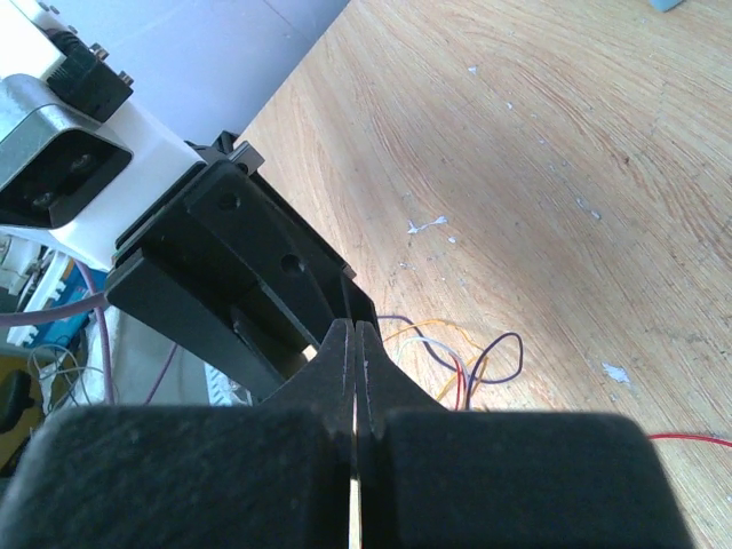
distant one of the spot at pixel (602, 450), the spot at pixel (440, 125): The spot at pixel (440, 125)
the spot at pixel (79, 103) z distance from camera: 14.1 centimeters
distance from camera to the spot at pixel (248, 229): 16.6 centimeters
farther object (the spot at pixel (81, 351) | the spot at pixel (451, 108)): The spot at pixel (81, 351)
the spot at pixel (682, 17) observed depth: 30.6 centimeters
